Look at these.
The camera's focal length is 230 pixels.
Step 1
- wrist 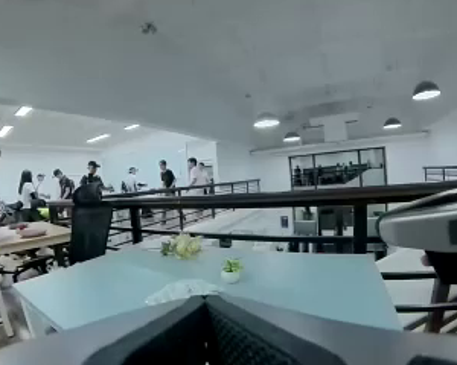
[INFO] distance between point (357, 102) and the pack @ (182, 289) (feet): 21.6
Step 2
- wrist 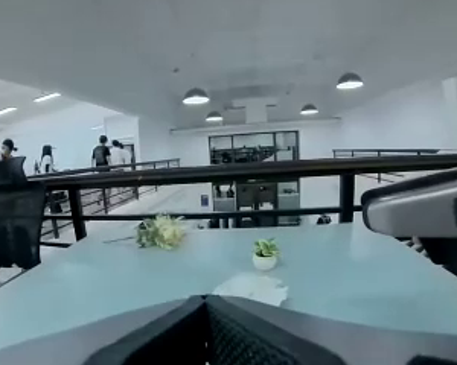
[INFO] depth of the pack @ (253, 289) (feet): 1.5
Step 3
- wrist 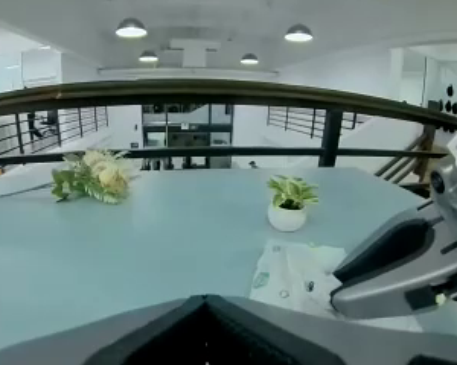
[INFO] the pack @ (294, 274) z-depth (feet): 0.7
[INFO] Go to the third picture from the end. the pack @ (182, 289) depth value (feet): 2.0
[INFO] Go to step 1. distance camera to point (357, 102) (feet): 18.3
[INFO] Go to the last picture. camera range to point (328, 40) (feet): 15.7
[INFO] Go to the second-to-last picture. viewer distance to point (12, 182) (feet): 3.0
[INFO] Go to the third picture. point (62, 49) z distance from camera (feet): 11.2
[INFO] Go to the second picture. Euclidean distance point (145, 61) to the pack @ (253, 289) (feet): 16.5
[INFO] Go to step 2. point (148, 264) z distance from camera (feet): 2.1
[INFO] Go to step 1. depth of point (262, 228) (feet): 23.9
